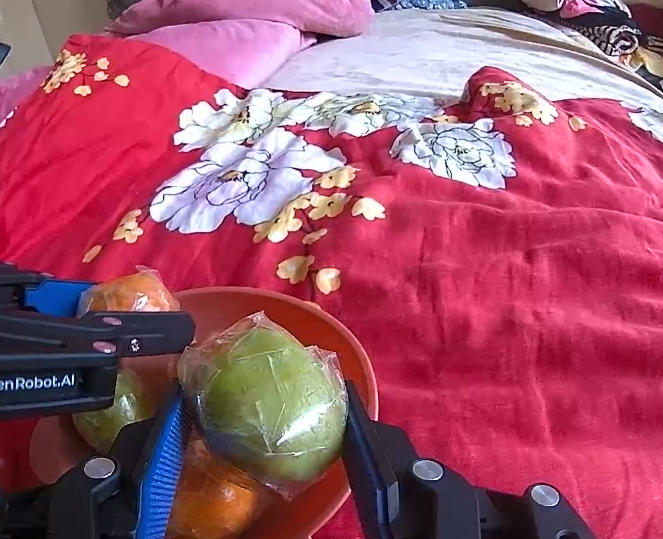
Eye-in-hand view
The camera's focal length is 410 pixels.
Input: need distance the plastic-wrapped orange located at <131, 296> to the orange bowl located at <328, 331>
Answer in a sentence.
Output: The vector from the plastic-wrapped orange located at <131, 296> to the orange bowl located at <328, 331> has a length of 8.7 centimetres.
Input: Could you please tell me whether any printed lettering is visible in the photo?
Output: Yes, there is.
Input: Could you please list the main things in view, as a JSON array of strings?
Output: ["green fruits wrapped in plastic", "orange fruits wrapped in plastic", "orange bowl", "red floral bedding", "pink pillows", "black and blue grippers"]
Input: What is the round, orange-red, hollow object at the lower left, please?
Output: A bowl
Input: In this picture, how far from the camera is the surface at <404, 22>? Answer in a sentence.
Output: The estimated depth of the surface at <404, 22> from the camera is 107.3 centimetres.
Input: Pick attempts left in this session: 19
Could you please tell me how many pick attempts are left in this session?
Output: 19 pick attempts
